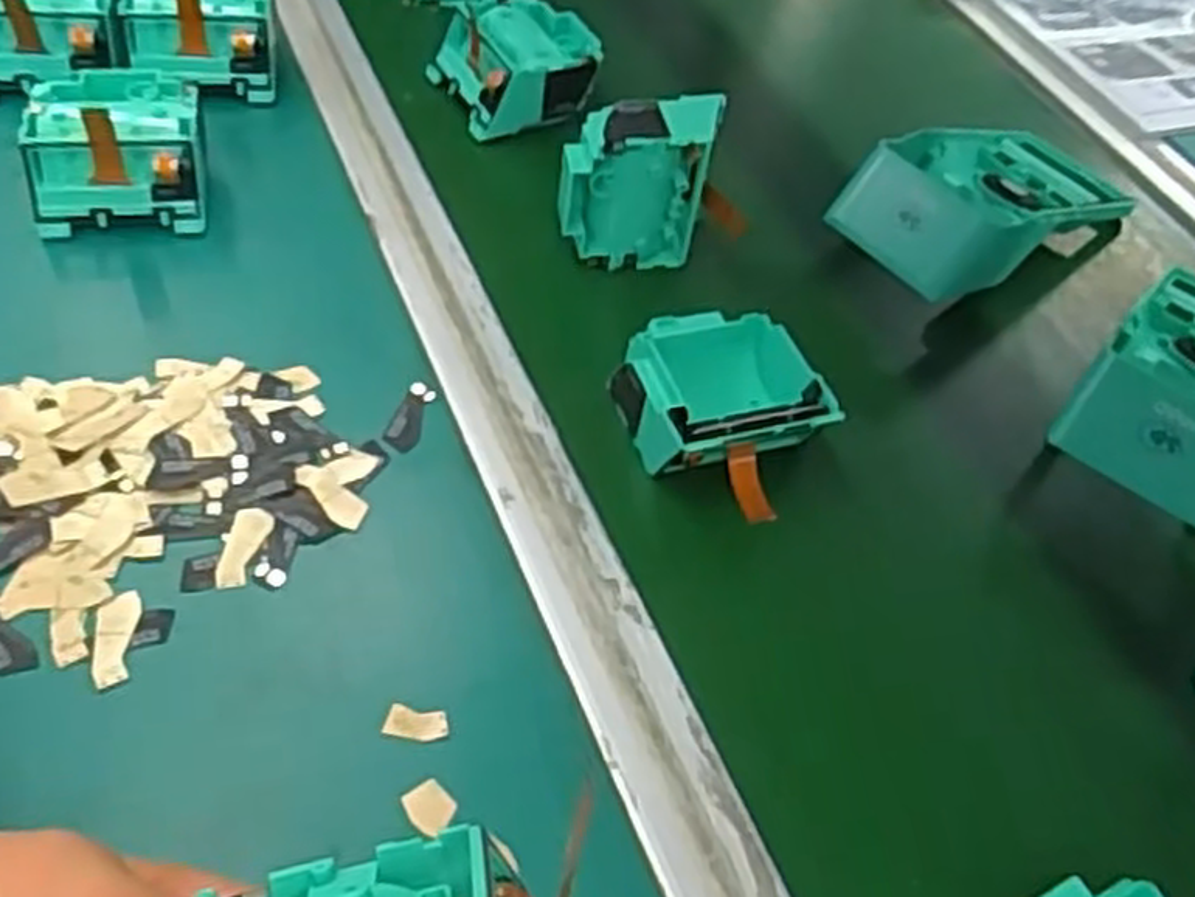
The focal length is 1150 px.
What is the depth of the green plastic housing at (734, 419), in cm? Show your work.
Opposite edges: (637, 332), (797, 445)
Physical size ≈ 8.3 cm
Size in pixels = √((797 − 637)² + (445 − 332)²) = 196 px
Distance = focal length × physical size ÷ size in pixels = 1150 × 8.3 ÷ 196 = 48.7 cm
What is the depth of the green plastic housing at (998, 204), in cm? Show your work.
Opposite edges: (823, 216), (1131, 214)
Physical size ≈ 16.1 cm
Size in pixels = √((1131 − 823)² + (216 − 214)²) = 308 px
Distance = focal length × physical size ÷ size in pixels = 1150 × 16.1 ÷ 308 = 60.1 cm
